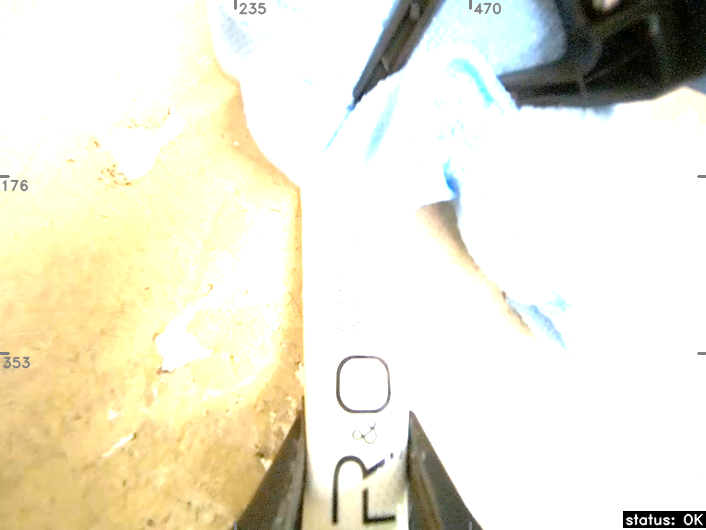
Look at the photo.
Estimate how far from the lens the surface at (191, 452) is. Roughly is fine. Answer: 4 inches.
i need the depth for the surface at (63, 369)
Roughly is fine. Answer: 4 inches.
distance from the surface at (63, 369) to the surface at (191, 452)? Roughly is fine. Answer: 2 inches.
